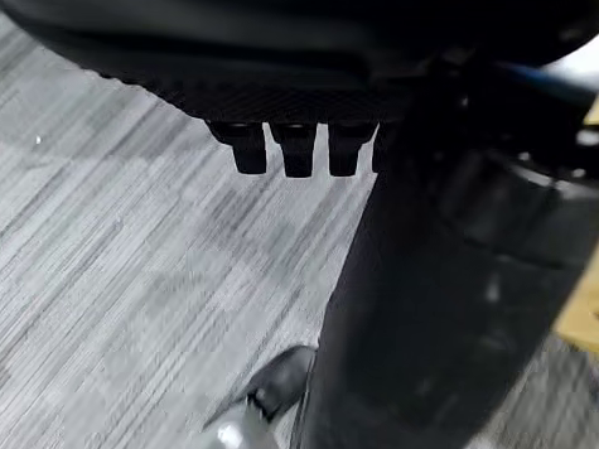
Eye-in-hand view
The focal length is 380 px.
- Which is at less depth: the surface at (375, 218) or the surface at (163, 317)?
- the surface at (375, 218)
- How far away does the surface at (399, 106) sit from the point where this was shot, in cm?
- approx. 7.2 cm
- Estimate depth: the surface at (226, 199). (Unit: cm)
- approx. 64.4 cm
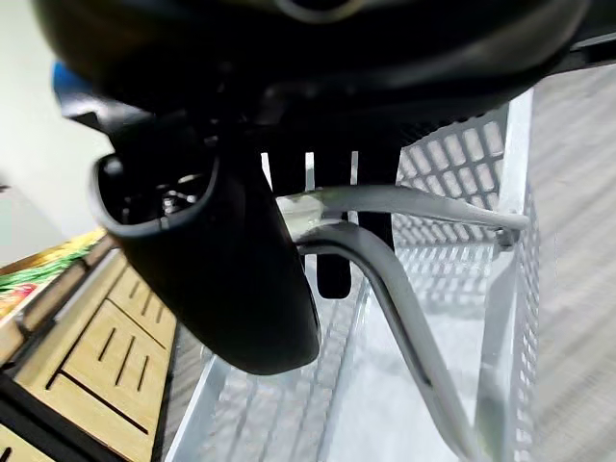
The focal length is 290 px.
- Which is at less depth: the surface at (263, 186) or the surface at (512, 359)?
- the surface at (263, 186)
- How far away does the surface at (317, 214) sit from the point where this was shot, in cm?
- approx. 8.9 cm
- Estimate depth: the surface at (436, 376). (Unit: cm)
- approx. 11.6 cm
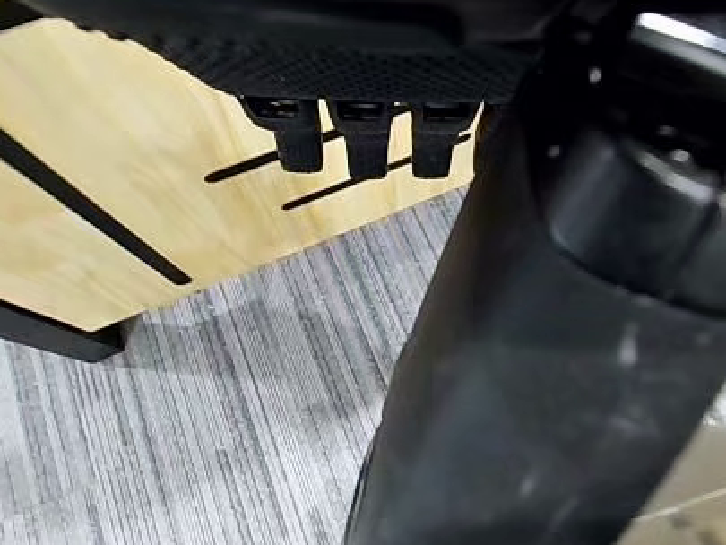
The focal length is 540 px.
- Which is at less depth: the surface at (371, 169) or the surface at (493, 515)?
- the surface at (493, 515)
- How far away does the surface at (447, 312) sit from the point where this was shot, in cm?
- approx. 6.9 cm
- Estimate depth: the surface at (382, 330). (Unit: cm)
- approx. 69.2 cm
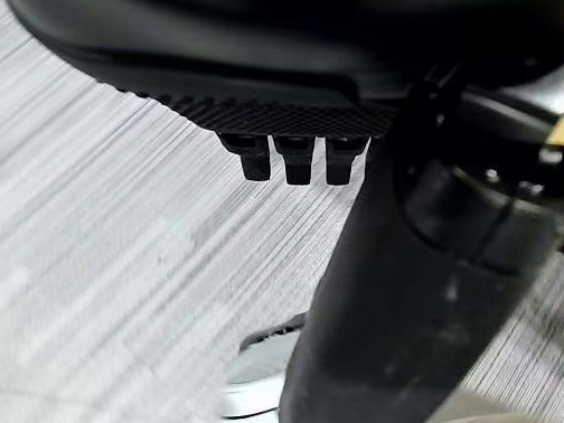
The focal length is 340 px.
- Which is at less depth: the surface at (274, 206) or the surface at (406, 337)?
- the surface at (406, 337)
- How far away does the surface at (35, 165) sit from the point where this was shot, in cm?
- approx. 75.5 cm
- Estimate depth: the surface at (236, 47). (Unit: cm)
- approx. 5.4 cm
